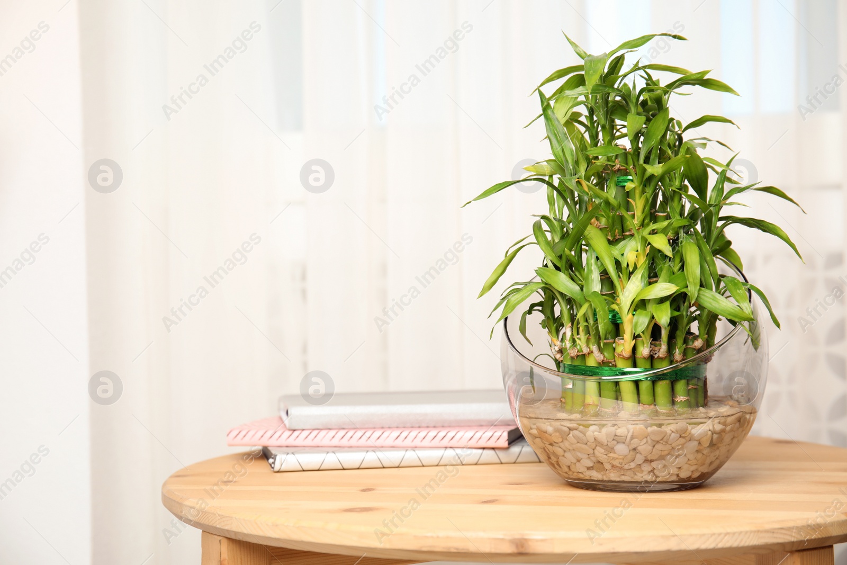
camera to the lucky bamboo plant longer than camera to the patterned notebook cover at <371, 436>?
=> no
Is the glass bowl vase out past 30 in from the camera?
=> no
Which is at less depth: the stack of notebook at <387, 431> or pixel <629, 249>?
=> Pixel <629, 249> is nearer the lens.
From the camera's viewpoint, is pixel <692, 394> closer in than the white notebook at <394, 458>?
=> yes
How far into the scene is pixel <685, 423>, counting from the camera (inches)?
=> The depth is 24.3 in.
